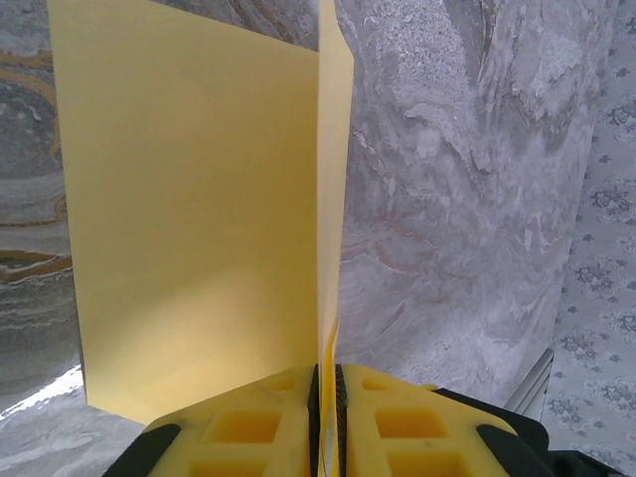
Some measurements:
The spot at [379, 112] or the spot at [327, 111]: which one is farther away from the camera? The spot at [379, 112].
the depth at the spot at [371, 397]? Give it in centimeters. 7.2 cm.
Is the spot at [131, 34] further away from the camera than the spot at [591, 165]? No.
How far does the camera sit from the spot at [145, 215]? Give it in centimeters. 9.8 cm.
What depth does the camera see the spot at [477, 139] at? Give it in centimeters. 24.3 cm.
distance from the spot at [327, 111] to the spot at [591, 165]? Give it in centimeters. 57.7 cm.
